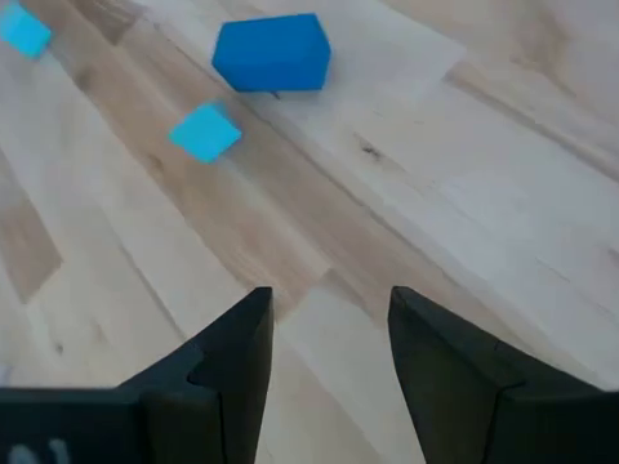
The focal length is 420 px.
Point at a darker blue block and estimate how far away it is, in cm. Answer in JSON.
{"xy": [271, 57], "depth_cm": 23.2}
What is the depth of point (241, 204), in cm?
25.0
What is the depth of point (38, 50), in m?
0.370
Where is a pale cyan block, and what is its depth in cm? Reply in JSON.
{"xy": [205, 134], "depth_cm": 24.6}
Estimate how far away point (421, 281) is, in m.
0.200
